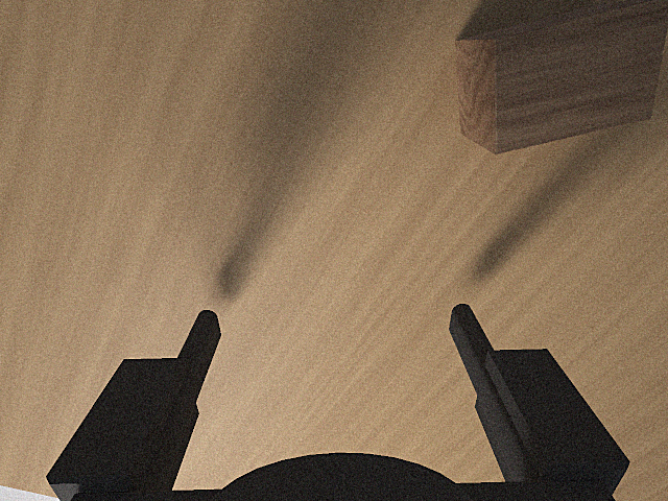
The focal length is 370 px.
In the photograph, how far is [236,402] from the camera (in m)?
0.169

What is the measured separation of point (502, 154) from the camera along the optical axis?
0.119 meters

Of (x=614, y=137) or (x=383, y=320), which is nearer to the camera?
(x=614, y=137)

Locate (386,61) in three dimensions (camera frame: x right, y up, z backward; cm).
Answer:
(1.5, 5.3, -10.4)

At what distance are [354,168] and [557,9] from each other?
0.069 metres

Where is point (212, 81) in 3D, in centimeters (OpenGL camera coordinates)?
(-3.4, 4.8, -10.5)

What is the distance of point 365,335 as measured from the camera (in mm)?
153

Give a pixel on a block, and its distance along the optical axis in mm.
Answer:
[561,74], 84 mm

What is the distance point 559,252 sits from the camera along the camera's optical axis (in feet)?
0.450

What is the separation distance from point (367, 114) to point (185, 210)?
0.067 metres

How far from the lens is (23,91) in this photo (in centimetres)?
10.4

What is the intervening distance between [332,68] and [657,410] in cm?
22.3

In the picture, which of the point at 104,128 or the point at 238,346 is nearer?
the point at 104,128

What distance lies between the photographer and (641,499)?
0.225 meters

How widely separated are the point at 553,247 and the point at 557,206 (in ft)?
0.055

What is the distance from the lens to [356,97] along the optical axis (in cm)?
10.9

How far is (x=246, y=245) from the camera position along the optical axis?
13.1cm

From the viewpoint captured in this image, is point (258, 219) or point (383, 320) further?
point (383, 320)
